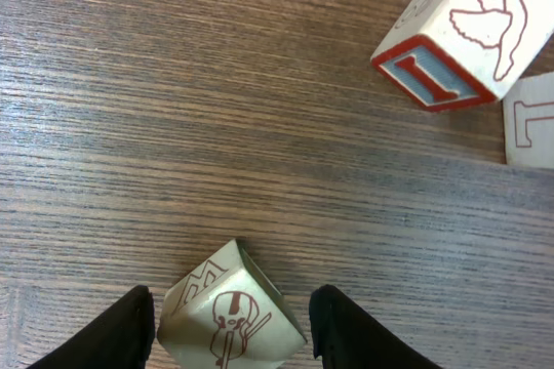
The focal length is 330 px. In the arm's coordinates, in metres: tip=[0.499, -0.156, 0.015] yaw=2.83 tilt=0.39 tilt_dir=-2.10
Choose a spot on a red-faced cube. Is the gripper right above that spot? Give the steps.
Red-faced cube: pixel (461, 45)
Going straight down, the gripper lands at: (235, 303)
Error right in the image ≈ 0.057 m
Error up in the image ≈ 0.071 m
Image right, in the arm's axes = (cos(yaw), sin(yaw)) = (cos(2.83), sin(2.83)) = (-0.952, 0.307)
Image up, in the arm's axes = (-sin(yaw), cos(yaw)) = (-0.307, -0.952)
Move = error right × image right + error up × image up = 0.057 × (-0.952, 0.307) + 0.071 × (-0.307, -0.952) = (-0.076, -0.050) m
Target = tip + move = (0.499, -0.156) + (-0.076, -0.050) = (0.423, -0.206) m
Distance to move = √((-0.076)² + (-0.050)²) = 0.091 m
Lined up (within 0.02 m)? 0.091 ≥ 0.02, so no
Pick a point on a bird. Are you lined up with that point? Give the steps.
Bird: pixel (490, 26)
Going straight down, the gripper lands at: (235, 303)
Error right in the image ≈ 0.065 m
Error up in the image ≈ 0.077 m
Image right, in the arm's axes = (cos(yaw), sin(yaw)) = (cos(2.83), sin(2.83)) = (-0.952, 0.307)
Image up, in the arm's axes = (-sin(yaw), cos(yaw)) = (-0.307, -0.952)
Move = error right × image right + error up × image up = 0.065 × (-0.952, 0.307) + 0.077 × (-0.307, -0.952) = (-0.086, -0.053) m
Target = tip + move = (0.499, -0.156) + (-0.086, -0.053) = (0.413, -0.209) m
Distance to move = √((-0.086)² + (-0.053)²) = 0.101 m
Lined up (within 0.02 m)? 0.101 ≥ 0.02, so no
